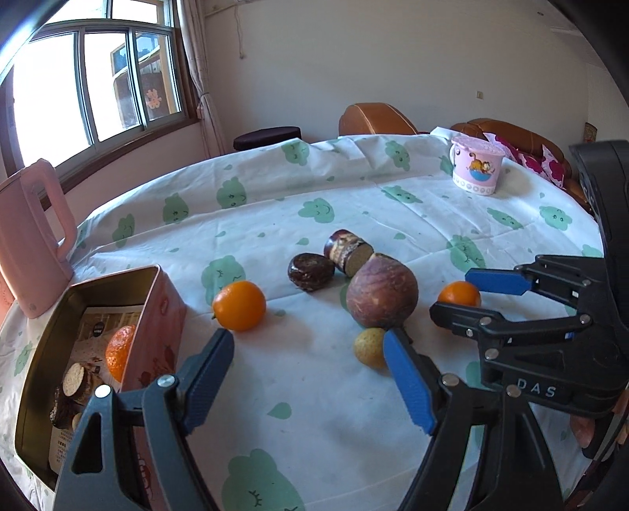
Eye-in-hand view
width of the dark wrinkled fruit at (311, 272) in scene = 3.5 cm
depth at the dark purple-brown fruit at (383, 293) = 13.5 cm
